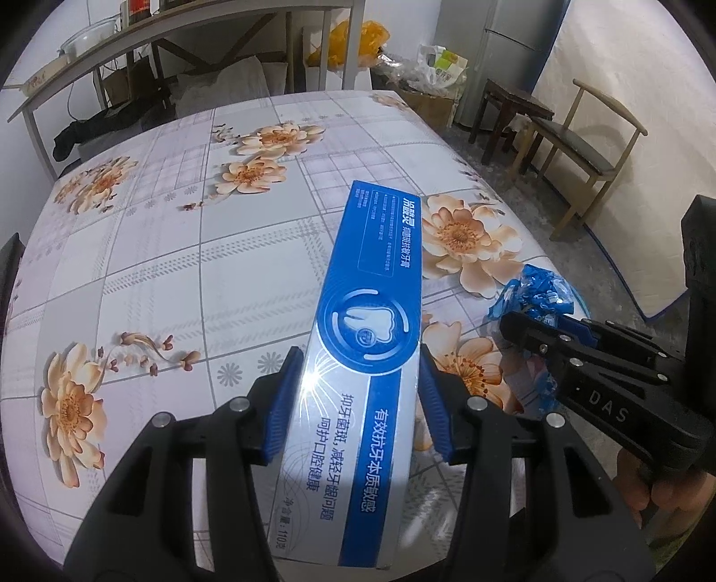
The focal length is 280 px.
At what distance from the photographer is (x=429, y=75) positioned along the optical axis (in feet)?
3.58

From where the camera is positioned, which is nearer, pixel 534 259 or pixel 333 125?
pixel 534 259

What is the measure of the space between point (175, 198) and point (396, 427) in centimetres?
27.3

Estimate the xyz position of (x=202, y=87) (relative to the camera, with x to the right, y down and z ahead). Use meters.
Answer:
(-0.636, -0.799, 0.755)

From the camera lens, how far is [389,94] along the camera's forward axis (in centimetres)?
45.1

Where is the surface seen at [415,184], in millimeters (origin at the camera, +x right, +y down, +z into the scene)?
(55, -101, 256)

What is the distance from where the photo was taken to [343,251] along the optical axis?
134 millimetres

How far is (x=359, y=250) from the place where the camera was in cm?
13.5

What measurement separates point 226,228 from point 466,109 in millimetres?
1818

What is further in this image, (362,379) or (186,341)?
(186,341)

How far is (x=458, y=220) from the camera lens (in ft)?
0.76

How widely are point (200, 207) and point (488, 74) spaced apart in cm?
181.7

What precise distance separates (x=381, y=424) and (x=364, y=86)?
1690 millimetres

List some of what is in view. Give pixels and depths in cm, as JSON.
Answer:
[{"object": "floral table", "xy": [155, 268], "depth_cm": 17.1}, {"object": "wrapper", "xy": [536, 296], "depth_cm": 14.2}]

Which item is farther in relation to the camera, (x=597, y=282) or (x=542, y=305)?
(x=597, y=282)

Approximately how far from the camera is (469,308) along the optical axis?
18.0 cm

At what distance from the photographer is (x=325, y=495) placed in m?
0.07

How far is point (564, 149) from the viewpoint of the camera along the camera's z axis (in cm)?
78.3
